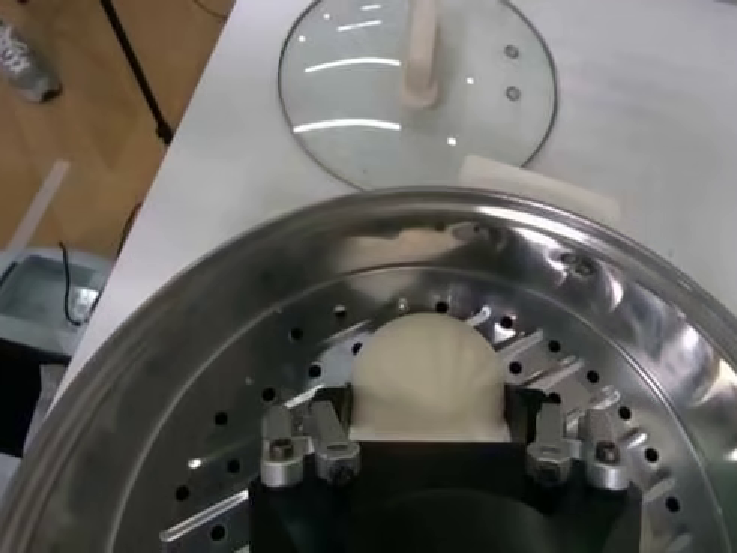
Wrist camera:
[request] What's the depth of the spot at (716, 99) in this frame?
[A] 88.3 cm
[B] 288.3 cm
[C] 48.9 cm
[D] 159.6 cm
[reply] [C]
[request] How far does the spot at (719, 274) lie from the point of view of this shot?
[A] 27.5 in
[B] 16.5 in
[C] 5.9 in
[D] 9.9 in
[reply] [B]
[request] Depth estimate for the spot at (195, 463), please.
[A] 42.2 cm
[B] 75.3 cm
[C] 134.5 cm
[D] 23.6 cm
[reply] [D]
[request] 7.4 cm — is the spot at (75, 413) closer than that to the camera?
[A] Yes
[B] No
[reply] [B]
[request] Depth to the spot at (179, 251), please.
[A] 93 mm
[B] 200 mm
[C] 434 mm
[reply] [C]
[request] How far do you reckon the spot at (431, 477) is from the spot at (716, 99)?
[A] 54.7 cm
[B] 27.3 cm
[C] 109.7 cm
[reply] [A]
